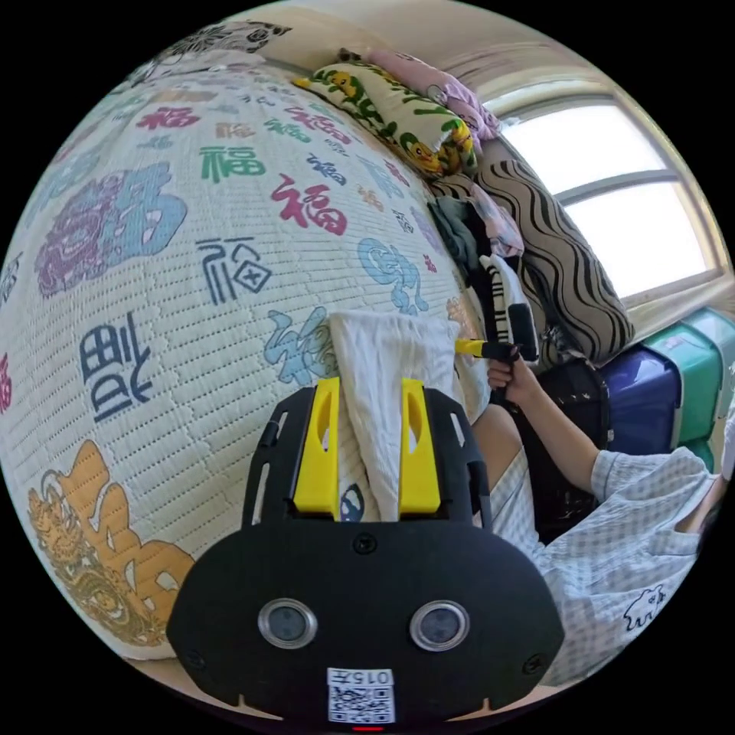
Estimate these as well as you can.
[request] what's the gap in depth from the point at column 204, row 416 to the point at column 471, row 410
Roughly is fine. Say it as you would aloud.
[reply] twenty-nine centimetres
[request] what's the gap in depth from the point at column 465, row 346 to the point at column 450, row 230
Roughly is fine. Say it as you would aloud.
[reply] twenty-one centimetres
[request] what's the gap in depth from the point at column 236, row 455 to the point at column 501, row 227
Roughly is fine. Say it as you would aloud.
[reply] forty-one centimetres
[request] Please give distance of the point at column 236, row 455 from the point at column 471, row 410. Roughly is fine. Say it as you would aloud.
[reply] forty-one centimetres
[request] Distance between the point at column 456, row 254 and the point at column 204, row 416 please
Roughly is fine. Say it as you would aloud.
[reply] seventy-four centimetres
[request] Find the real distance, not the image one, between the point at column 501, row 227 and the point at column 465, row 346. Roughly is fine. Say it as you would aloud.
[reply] fifty-four centimetres
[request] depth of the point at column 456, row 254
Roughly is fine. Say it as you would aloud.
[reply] fifty-nine centimetres
